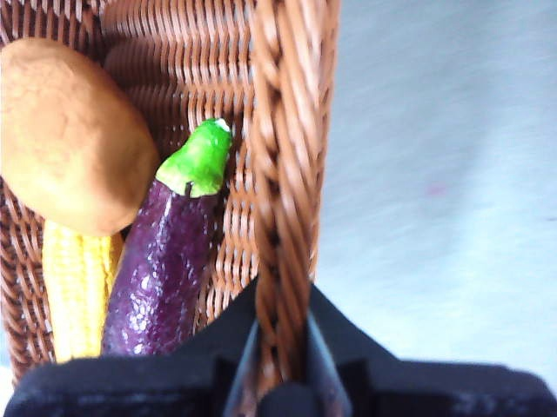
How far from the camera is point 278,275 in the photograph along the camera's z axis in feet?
0.322

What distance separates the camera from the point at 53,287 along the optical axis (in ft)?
0.661

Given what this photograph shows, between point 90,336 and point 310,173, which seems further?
point 90,336

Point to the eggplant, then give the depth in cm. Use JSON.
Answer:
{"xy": [166, 261], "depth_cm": 17.6}

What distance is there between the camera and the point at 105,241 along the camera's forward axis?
0.201 metres

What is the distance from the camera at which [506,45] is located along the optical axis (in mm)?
295

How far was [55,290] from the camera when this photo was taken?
201mm

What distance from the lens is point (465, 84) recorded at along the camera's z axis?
30.2 centimetres

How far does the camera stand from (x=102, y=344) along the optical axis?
188 mm

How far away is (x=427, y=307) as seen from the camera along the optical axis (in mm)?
322

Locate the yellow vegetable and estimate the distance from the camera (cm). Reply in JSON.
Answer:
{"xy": [74, 287], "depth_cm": 20.1}

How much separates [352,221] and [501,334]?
0.483ft

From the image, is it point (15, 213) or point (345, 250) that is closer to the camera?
point (15, 213)

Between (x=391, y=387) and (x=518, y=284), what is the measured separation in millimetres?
307

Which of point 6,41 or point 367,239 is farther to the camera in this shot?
point 367,239

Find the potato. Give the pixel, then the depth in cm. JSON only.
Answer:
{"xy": [70, 140], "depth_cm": 17.3}

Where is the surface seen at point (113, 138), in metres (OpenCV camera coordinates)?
(-0.078, -0.031, 0.179)

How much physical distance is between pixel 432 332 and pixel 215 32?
27.7 cm

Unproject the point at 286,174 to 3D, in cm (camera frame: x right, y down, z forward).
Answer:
(0.0, -0.8, 9.2)

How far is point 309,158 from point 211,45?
12.3cm
